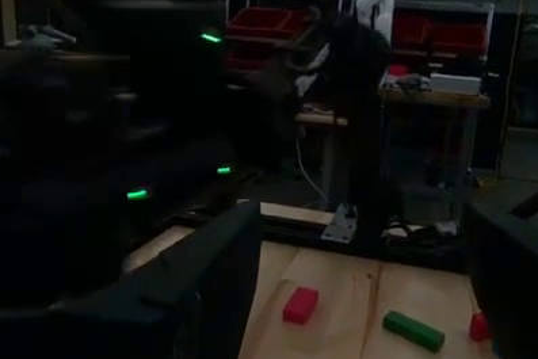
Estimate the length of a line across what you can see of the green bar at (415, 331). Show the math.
Actual size ≈ 7.5 cm
Endpoints: (385, 317), (441, 344)
Apparent size = √((441 - 385)² + (344 - 317)²) = 62 px
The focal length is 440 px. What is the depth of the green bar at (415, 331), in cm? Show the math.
Distance = focal length · actual size / apparent size = 440 · 7.5 / 62 = 53.2 cm
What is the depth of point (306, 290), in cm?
60.9
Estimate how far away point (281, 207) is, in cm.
92.3
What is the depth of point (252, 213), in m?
0.098
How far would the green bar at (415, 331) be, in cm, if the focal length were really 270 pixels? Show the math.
Distance = focal length · actual size / apparent size = 270 · 7.5 / 62 = 32.7 cm
